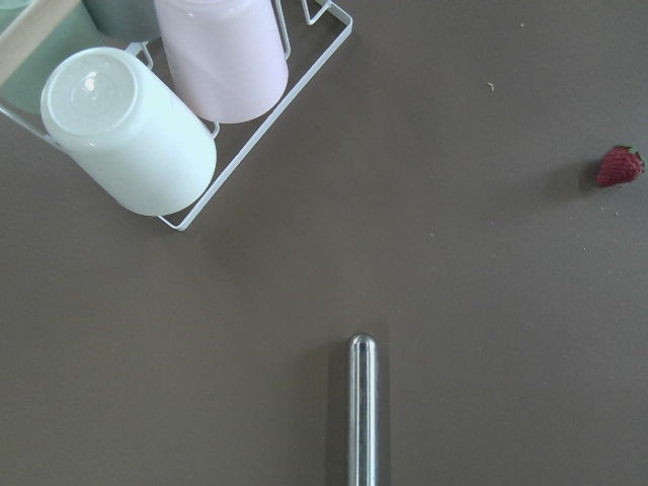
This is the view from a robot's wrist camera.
Looking through the camera, the spot at pixel (26,136) is about 38.8 cm away.
From where the picture was taken, the spot at pixel (414,32) is about 40.4 cm away.
The photo places the spot at pixel (496,27) at a depth of 40.6 cm.
When the spot at pixel (349,71) and the spot at pixel (235,15) are compared by distance to the camera, the closer is the spot at pixel (235,15).
The vector from the spot at pixel (26,136) to the spot at pixel (235,15) has a length of 25.2 cm.
From the viewpoint of this photo, the spot at pixel (490,180) is 39.1 cm away.
